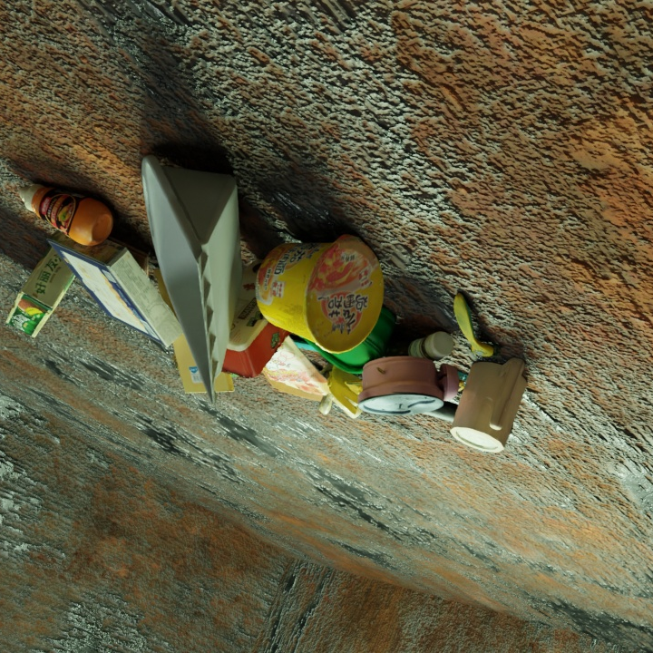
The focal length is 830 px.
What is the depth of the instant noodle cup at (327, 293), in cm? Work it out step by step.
Edges: (255, 293), (384, 293)
Physical size across the view: about 16.0 cm
Size in the image = 384 - 255 = 129 px
Depth = focal length * physical size / size in the image = 830 * 16.0 / 129 = 102.9 cm
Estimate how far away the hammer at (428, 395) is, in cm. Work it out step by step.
Edges: (332, 392), (522, 397)
Physical size across the view: about 29.9 cm
Size in the image = sqrt((522 - 332)^2 + (397 - 392)^2) = 190 px
Depth = focal length * physical size / size in the image = 830 * 29.9 / 190 = 130.6 cm
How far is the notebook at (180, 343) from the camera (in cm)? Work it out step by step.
Edges: (151, 271), (233, 391)
Physical size across the view: about 22.5 cm
Size in the image = sqrt((233 - 151)^2 + (391 - 271)^2) = 145 px
Depth = focal length * physical size / size in the image = 830 * 22.5 / 145 = 128.8 cm
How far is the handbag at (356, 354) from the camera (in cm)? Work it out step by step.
Edges: (297, 345), (392, 312)
Physical size across the view: about 14.3 cm
Size in the image = sqrt((392 - 297)^2 + (345 - 312)^2) = 101 px
Depth = focal length * physical size / size in the image = 830 * 14.3 / 101 = 117.5 cm
